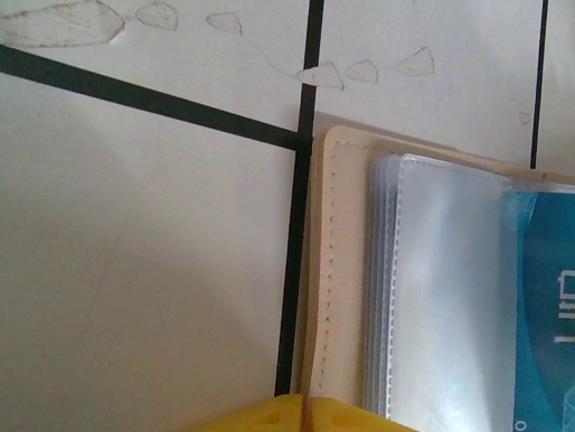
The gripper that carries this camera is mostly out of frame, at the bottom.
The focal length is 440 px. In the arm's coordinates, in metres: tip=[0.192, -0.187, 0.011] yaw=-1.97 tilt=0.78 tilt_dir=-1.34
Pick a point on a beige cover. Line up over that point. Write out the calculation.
Beige cover: at (347, 152)
Where the gripper would land: (293, 412)
Gap right in the image ≈ 0.013 m
Gap up in the image ≈ 0.057 m
Image right, in the arm's axes = (cos(yaw), sin(yaw)) = (cos(-1.97), sin(-1.97)) = (-0.389, -0.921)
Image up, in the arm's axes = (-sin(yaw), cos(yaw)) = (0.921, -0.389)
Move = gap right × image right + gap up × image up = 0.013 × (-0.389, -0.921) + 0.057 × (0.921, -0.389) = (0.047, -0.034) m
Goal = tip + move = (0.192, -0.187) + (0.047, -0.034) = (0.239, -0.221) m
Length of the move = √(0.047² + (-0.034)²) = 0.058 m
Lined up before the move (within 0.02 m)? 0.058 ≥ 0.02, so no
